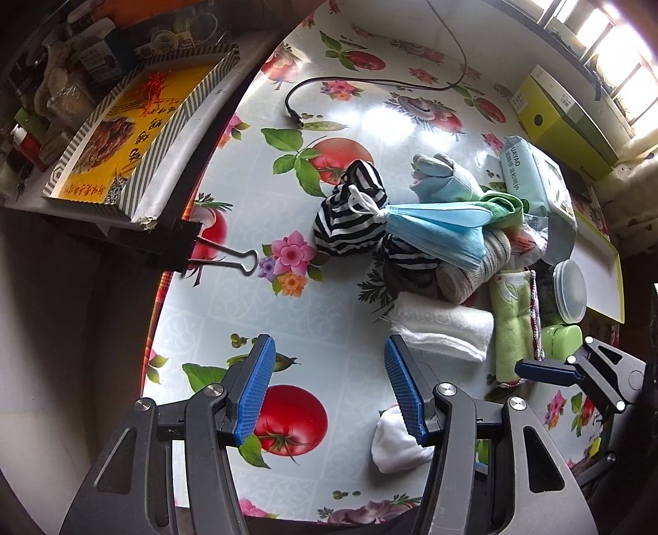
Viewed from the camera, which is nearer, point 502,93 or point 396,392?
point 396,392

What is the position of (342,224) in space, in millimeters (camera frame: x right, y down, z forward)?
(12, -42, 203)

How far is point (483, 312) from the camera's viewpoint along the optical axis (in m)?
0.201

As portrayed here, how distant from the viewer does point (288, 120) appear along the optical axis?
0.252 meters

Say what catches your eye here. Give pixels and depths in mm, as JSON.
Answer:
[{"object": "folded white towel", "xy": [444, 331], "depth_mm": 192}]

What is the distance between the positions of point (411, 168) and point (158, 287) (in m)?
0.288

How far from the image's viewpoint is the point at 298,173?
0.237 metres

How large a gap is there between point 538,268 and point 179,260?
0.389m

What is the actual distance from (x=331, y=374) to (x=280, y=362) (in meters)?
0.043

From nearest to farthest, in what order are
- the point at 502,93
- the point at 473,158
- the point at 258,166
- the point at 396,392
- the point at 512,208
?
the point at 396,392, the point at 512,208, the point at 258,166, the point at 473,158, the point at 502,93

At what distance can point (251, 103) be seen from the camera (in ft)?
0.783

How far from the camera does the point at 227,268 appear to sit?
0.209 meters

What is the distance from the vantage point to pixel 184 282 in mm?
202

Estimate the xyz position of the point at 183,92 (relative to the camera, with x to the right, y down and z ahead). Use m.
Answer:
(-0.219, -0.280, 0.262)

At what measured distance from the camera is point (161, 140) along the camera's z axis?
0.694ft

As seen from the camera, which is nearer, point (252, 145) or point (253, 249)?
point (253, 249)

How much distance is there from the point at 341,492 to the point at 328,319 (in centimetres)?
16.8

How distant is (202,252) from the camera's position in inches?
8.28
